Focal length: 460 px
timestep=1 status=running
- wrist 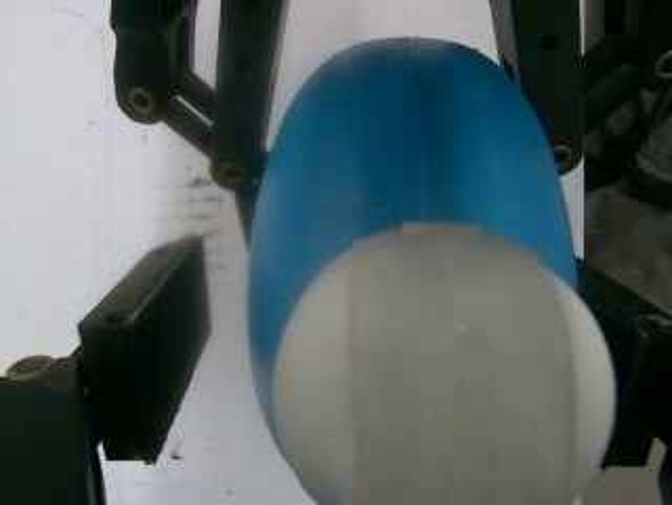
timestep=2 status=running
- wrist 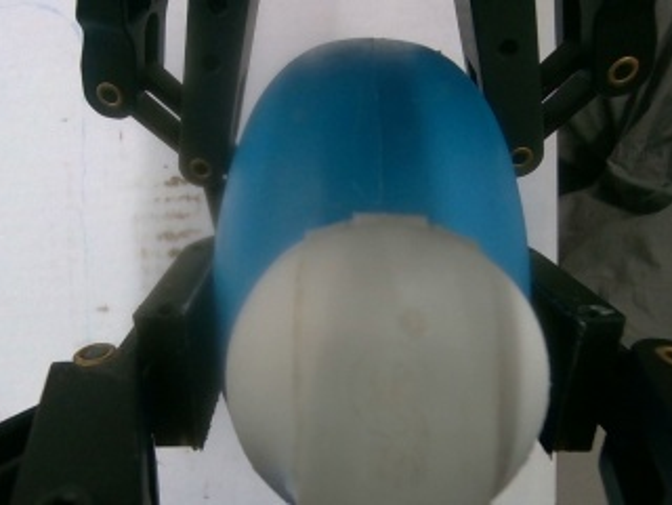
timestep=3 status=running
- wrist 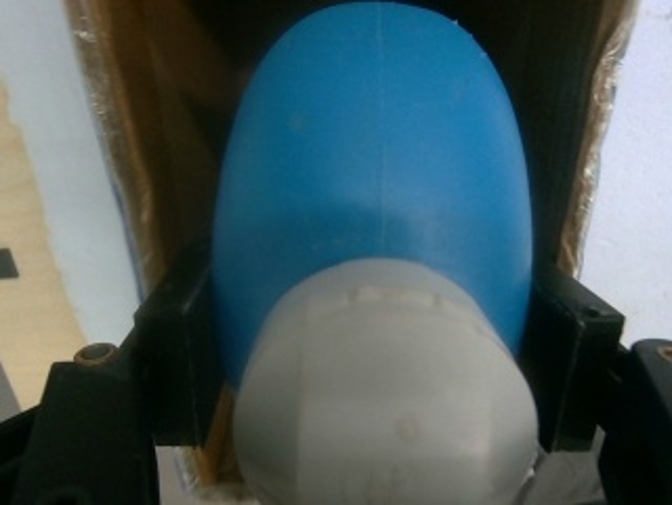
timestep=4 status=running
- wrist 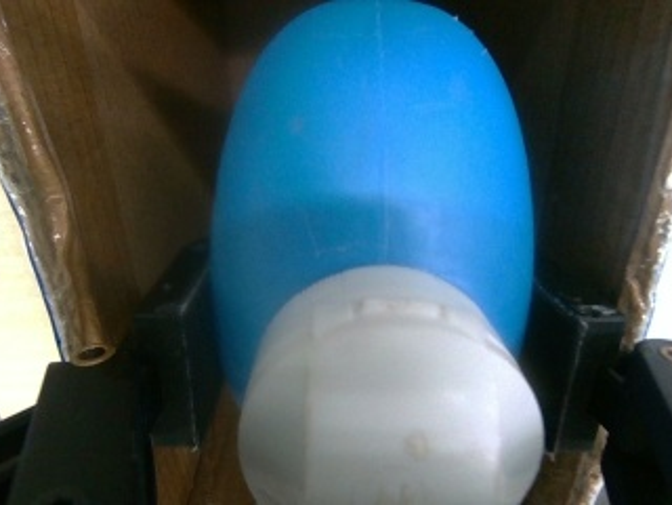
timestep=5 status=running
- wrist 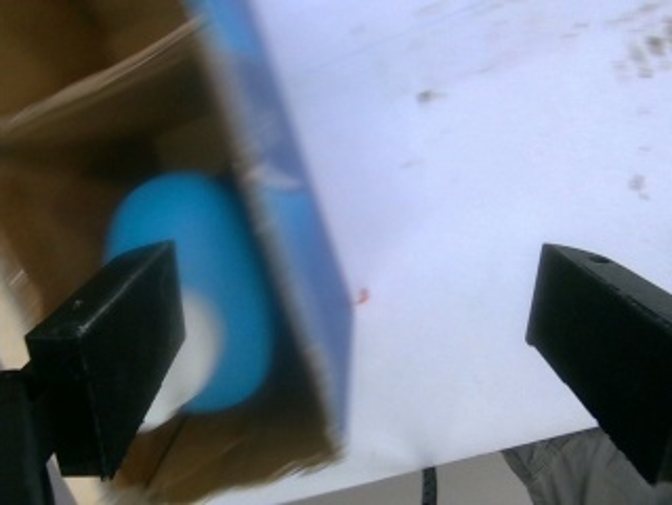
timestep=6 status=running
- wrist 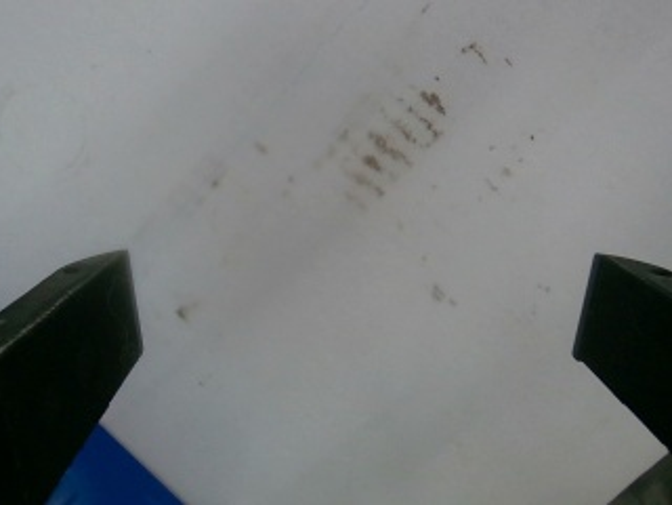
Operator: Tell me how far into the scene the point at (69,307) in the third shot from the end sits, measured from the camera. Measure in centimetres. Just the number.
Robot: 7.2
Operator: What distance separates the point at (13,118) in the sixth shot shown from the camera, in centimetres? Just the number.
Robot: 24.0
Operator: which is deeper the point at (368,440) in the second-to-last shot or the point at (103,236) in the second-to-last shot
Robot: point at (368,440) in the second-to-last shot
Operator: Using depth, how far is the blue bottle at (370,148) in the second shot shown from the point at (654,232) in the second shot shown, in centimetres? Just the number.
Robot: 39.1
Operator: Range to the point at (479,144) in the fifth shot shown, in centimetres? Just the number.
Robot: 29.2
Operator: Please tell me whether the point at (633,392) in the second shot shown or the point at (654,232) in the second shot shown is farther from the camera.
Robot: point at (654,232) in the second shot shown
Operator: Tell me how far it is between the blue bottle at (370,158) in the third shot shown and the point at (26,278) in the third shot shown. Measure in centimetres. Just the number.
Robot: 32.2
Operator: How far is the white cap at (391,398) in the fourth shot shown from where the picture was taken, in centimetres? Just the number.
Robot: 5.4
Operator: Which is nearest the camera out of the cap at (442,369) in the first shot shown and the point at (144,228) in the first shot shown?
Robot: cap at (442,369) in the first shot shown
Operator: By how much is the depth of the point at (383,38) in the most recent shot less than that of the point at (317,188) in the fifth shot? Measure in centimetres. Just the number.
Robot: 6.1
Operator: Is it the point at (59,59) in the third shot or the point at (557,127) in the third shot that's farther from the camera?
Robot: point at (59,59) in the third shot
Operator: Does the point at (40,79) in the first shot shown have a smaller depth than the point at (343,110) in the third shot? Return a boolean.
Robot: false
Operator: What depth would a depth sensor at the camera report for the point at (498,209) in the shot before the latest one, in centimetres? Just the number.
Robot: 30.1
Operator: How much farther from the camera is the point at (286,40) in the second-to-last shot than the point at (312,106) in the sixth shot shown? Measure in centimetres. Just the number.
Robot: 3.9
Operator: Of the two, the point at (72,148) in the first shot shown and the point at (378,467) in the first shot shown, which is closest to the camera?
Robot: point at (378,467) in the first shot shown
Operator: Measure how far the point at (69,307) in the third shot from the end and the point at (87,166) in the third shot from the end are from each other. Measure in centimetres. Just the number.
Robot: 2.7
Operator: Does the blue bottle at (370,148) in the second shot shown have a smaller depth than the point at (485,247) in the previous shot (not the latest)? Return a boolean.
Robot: true
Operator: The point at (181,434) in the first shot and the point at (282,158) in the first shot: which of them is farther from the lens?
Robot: point at (181,434) in the first shot
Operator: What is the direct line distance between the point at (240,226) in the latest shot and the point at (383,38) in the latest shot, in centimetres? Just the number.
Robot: 12.5
